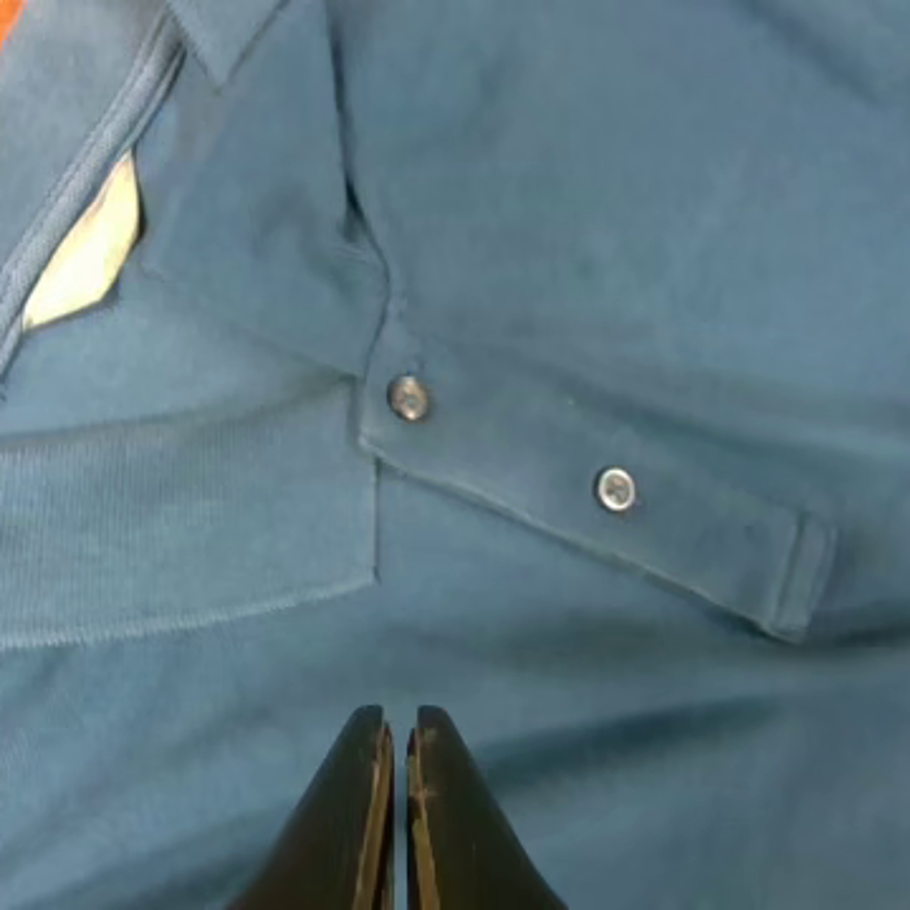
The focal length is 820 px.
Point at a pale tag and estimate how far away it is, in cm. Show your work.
Location: (89, 256)
Edges: (47, 321), (138, 185)
Size in pixels = √((138 − 47)² + (321 − 185)²) = 164 px
Actual size ≈ 4.1 cm
Depth = focal length × actual size ÷ size in pixels = 820 × 4.1 ÷ 164 = 20.5 cm
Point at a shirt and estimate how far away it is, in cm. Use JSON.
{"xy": [618, 413], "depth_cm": 22.2}
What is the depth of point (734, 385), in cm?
22.6
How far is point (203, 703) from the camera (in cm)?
19.3
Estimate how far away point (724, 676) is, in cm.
21.5
